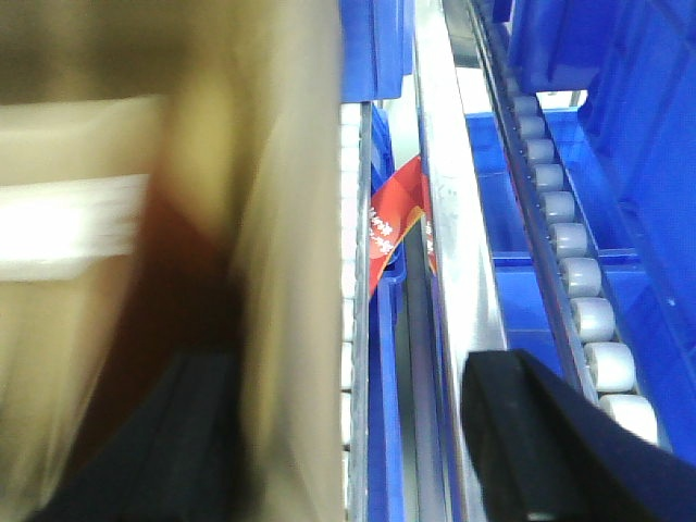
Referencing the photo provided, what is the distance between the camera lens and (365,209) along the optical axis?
1.585 ft

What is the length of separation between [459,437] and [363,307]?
146mm

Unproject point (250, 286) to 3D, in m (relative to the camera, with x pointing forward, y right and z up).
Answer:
(0.145, -0.026, -0.012)

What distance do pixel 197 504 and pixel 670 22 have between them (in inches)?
14.43

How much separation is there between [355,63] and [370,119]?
2.85 inches

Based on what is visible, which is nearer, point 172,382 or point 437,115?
point 172,382

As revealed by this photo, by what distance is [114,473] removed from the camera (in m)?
0.076

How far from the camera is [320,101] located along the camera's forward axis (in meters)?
0.189

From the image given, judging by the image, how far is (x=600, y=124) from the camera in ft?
1.533

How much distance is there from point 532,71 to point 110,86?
381mm

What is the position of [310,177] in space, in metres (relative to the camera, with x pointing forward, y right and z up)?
(0.160, -0.011, 0.020)

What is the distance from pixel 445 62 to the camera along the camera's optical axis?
1.873 ft

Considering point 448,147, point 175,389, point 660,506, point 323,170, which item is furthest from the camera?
point 448,147

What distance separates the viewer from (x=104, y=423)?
0.728ft

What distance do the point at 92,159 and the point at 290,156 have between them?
0.625ft

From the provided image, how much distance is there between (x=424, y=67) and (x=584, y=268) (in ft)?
0.924

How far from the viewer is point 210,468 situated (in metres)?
0.084

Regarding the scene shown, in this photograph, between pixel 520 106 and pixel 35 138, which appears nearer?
pixel 35 138

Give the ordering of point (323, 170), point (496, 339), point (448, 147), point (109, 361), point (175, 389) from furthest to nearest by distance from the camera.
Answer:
point (448, 147) > point (496, 339) > point (109, 361) > point (323, 170) > point (175, 389)

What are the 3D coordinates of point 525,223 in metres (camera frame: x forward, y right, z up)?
(0.447, 0.148, 0.017)

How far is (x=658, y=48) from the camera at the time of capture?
0.345 m

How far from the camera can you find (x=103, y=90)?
344 mm
